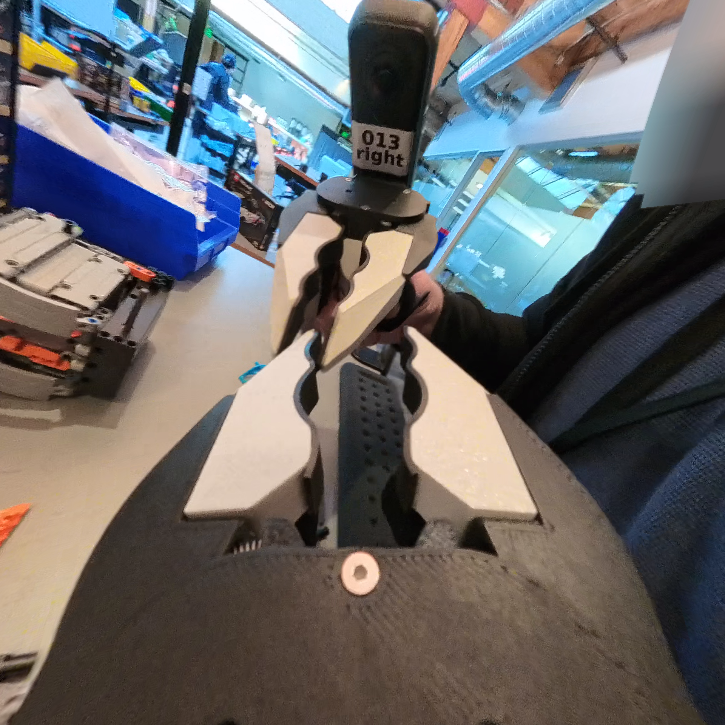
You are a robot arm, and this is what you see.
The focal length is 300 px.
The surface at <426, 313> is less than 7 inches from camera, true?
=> No.
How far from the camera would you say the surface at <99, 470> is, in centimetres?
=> Somewhere near 21.0 centimetres.
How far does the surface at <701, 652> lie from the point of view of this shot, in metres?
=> Roughly 0.139 metres.
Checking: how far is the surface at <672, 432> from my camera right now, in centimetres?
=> Around 19.1 centimetres.
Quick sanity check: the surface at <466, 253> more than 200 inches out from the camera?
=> No.
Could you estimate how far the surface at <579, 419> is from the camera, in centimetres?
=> About 25.4 centimetres from the camera.
